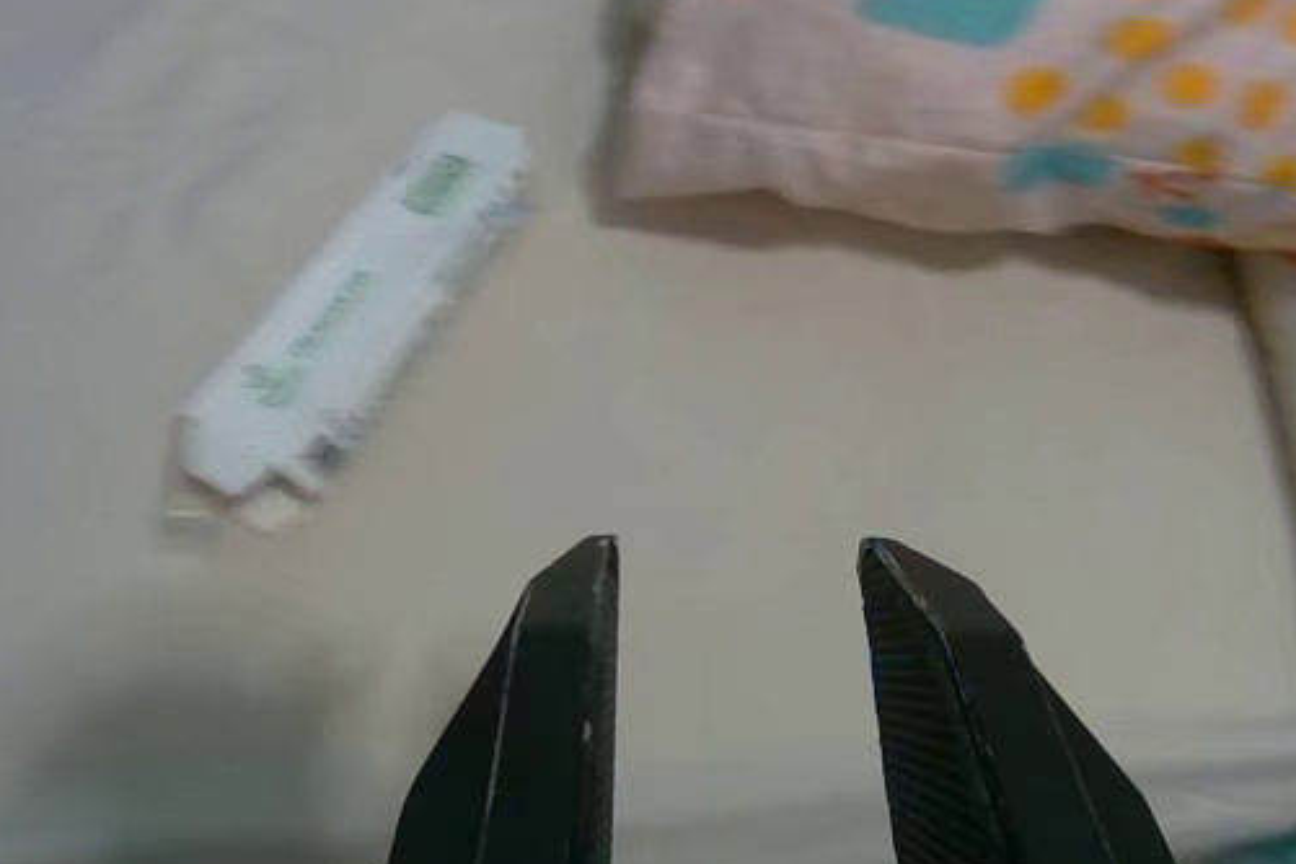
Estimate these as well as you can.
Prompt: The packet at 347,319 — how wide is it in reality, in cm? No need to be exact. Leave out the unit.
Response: 5

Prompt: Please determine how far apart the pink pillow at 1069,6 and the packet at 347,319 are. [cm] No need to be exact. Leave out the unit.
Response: 24

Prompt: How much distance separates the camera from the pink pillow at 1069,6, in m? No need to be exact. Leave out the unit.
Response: 0.31

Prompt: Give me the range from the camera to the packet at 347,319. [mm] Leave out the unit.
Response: 329

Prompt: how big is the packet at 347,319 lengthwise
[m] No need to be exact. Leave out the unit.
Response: 0.17

